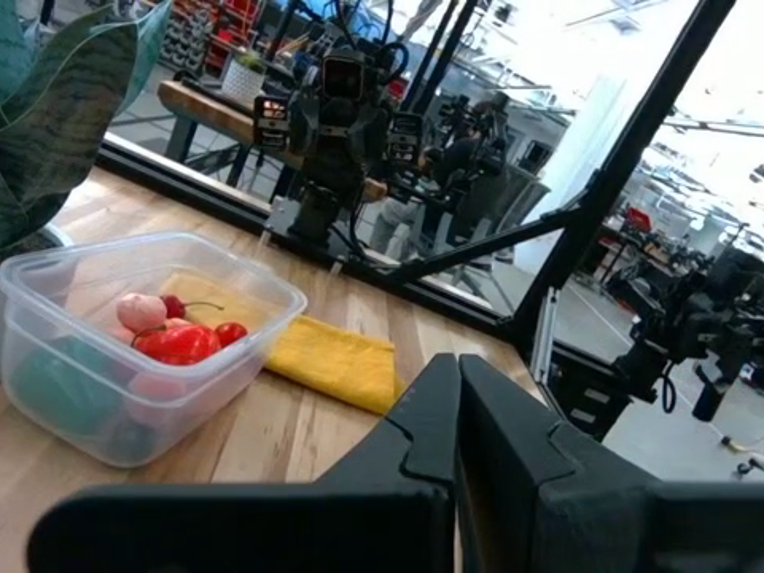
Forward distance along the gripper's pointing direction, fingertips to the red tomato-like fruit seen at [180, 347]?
Close to 19.9 cm.
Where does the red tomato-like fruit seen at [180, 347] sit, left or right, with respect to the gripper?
Left for the red tomato-like fruit seen at [180, 347].
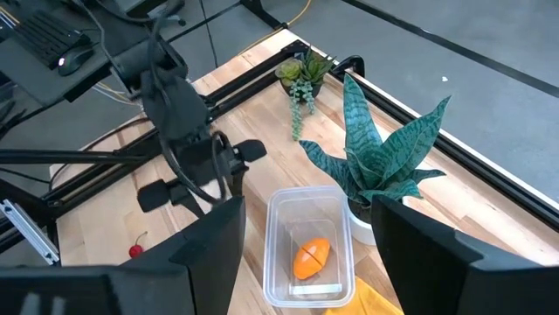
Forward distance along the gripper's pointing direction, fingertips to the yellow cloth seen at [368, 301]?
Close to 21.3 cm.
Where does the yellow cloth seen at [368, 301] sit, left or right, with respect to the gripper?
Right for the yellow cloth seen at [368, 301].
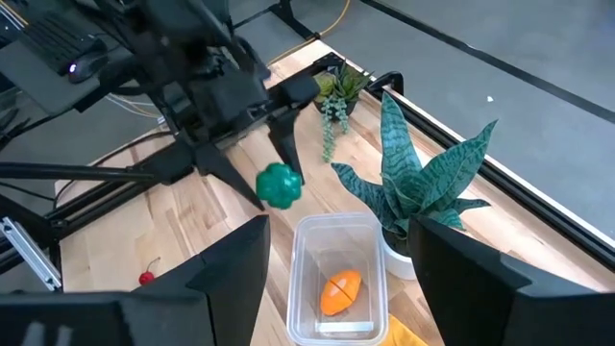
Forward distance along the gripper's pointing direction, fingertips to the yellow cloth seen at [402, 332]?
Close to 21.6 cm.
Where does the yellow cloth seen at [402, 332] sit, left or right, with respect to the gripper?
Right for the yellow cloth seen at [402, 332].
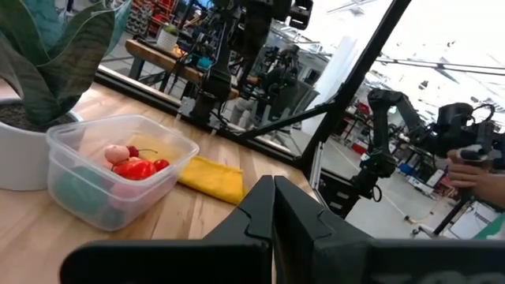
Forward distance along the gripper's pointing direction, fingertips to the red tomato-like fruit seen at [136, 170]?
Close to 20.1 cm.
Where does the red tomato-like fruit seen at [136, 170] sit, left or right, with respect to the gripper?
Left for the red tomato-like fruit seen at [136, 170].
